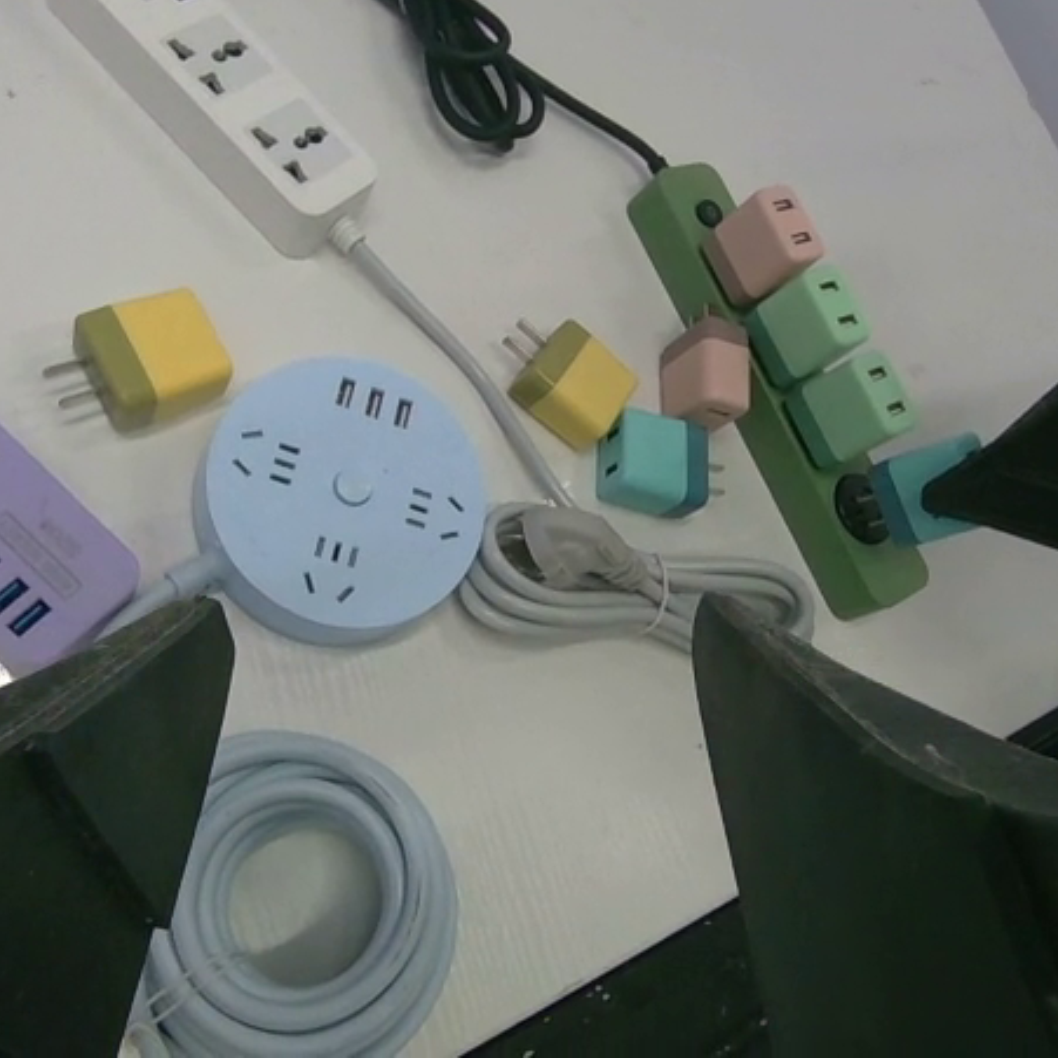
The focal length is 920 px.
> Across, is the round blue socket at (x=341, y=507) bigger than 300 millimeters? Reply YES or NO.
NO.
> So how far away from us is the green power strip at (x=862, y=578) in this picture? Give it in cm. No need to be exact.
43 centimeters.
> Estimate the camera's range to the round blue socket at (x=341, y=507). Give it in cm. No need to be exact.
34 centimeters.
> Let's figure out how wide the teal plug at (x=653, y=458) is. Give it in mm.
50 millimeters.
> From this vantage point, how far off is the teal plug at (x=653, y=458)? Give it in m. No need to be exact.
0.41 meters.
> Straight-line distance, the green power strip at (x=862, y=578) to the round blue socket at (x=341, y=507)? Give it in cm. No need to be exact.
25 centimeters.
